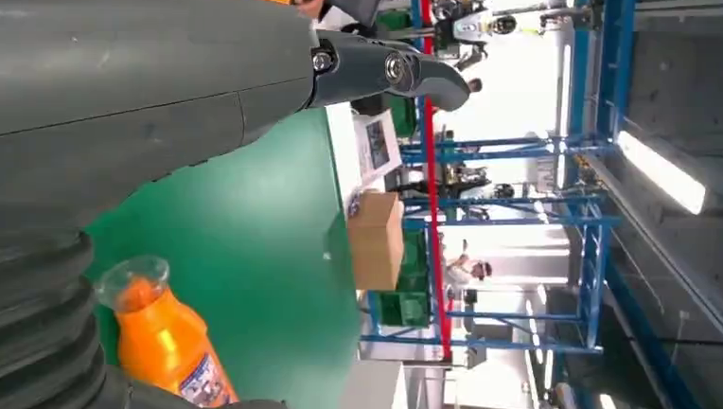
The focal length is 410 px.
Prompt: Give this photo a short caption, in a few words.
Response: Robot gripper over a green work surface

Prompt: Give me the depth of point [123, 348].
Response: about 33.8 cm

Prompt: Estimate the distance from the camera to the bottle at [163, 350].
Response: about 34.4 cm

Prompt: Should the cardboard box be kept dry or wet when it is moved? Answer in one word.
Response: Dry

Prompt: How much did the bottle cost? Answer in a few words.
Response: Can't tell from the photo.

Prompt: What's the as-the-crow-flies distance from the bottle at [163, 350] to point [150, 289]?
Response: about 5.5 cm

